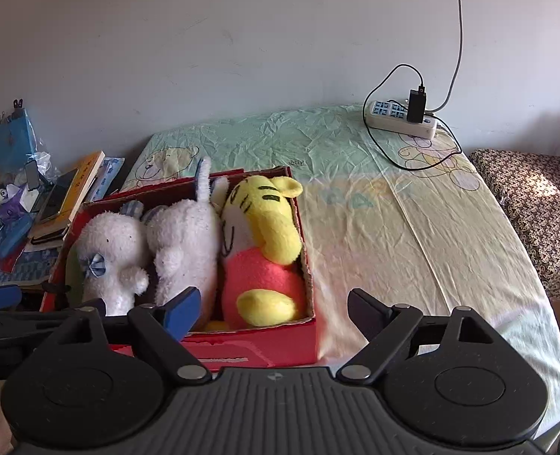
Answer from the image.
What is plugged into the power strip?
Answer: A black adapter with a cable
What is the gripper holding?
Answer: Nothing, it looks empty
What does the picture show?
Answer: A red box of plush toys sits on a cloth-covered table against a wall, with a white power strip at the back and dark gripper fingers in front.
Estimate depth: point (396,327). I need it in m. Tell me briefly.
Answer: Looking through the camera, point (396,327) is about 0.077 metres away.
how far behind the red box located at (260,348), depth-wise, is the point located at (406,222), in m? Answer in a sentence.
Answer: The depth of the point located at (406,222) minus the depth of the red box located at (260,348) comes out to 0.180 metres.
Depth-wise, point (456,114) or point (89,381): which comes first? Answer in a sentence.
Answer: Between point (456,114) and point (89,381), the one that comes first in depth is point (89,381).
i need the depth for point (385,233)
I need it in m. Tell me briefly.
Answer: Measured from the camera, point (385,233) is 0.395 metres away.
